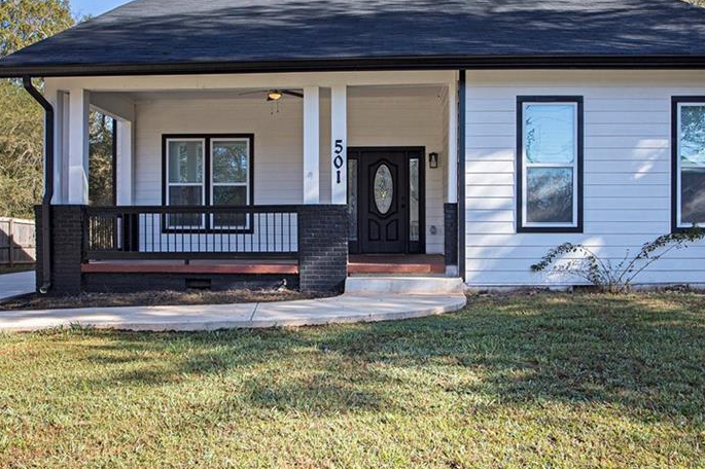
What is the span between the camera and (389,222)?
11945mm

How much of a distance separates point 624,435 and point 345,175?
603 centimetres

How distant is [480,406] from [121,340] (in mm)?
3401

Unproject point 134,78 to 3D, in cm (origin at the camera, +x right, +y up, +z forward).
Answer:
(-300, 215, 869)

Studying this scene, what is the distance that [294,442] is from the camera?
3.08 meters

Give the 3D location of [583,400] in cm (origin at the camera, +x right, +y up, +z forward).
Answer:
(134, -97, 365)

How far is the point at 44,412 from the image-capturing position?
3609 millimetres

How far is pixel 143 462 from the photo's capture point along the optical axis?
2914 millimetres

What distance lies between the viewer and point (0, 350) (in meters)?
5.24

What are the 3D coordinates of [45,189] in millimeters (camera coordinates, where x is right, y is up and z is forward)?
(-4258, 622, 8801)

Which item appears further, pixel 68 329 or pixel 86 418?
pixel 68 329

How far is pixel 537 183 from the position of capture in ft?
28.2

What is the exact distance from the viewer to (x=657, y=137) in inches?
334

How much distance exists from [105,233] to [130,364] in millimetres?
5468

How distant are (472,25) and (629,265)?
4292 mm

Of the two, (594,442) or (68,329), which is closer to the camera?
(594,442)

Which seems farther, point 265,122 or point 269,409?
point 265,122

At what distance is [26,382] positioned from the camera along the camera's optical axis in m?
4.23

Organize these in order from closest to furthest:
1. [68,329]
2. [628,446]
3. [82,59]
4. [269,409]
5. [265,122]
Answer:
[628,446]
[269,409]
[68,329]
[82,59]
[265,122]

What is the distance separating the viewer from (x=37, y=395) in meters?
3.93

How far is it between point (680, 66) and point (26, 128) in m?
23.4

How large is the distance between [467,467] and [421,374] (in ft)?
4.72

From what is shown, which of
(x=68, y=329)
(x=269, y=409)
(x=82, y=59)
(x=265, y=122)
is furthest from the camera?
(x=265, y=122)
